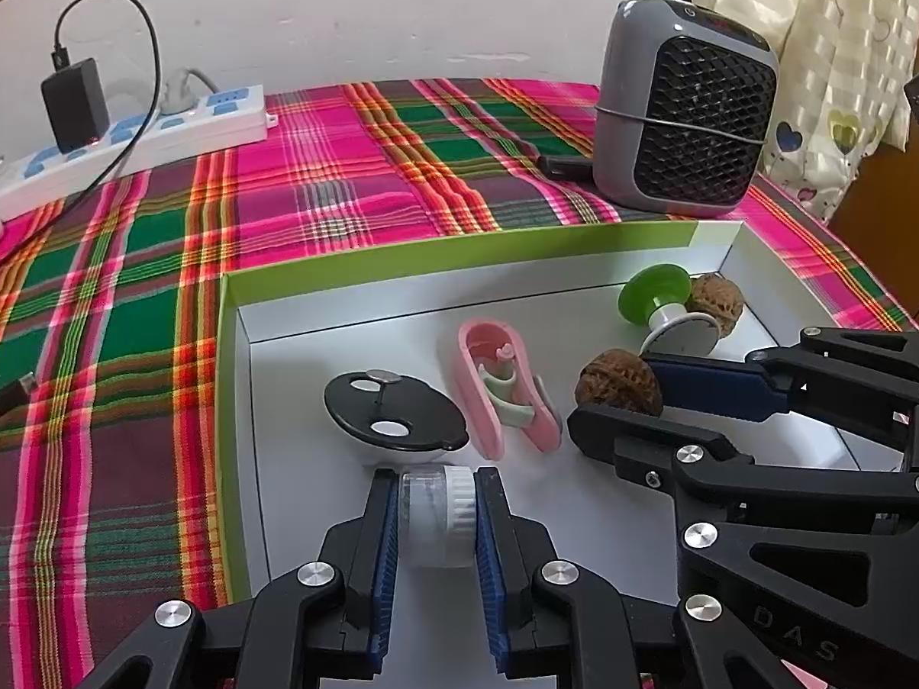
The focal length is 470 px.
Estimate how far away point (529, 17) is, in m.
0.44
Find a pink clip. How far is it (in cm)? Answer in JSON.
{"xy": [500, 390], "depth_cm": 14.7}
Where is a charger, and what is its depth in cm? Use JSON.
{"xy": [75, 104], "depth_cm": 22.7}
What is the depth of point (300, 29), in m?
0.38
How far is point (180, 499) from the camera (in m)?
0.13
